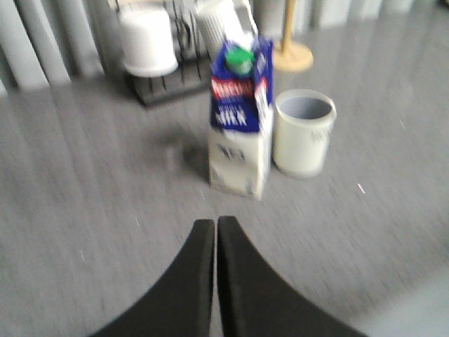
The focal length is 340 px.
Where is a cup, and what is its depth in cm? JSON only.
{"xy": [306, 115], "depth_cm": 53.4}
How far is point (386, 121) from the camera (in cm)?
59.1
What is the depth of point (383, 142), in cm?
55.0
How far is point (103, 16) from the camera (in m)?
0.727
